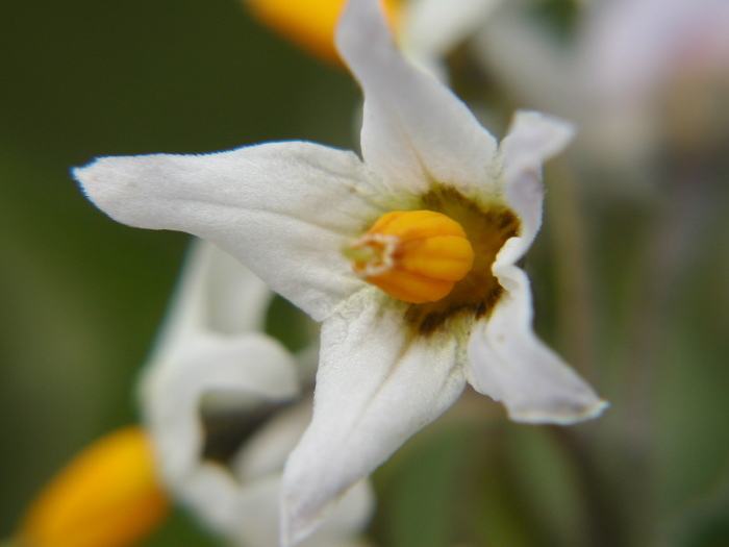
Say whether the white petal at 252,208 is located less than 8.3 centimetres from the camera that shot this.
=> yes
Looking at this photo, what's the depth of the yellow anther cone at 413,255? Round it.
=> The camera is 5 centimetres from the yellow anther cone at 413,255.
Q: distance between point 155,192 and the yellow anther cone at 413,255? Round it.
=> Close to 1 centimetre.
